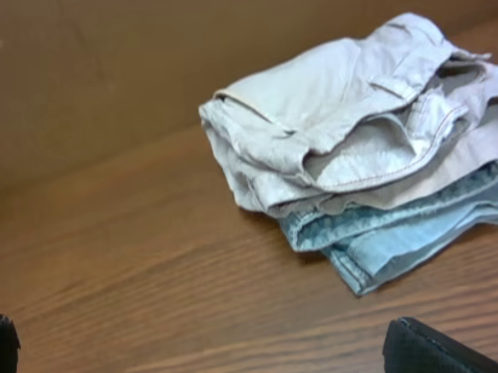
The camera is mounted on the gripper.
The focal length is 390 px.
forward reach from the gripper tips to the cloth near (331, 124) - 27.4 centimetres
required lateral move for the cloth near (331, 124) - right
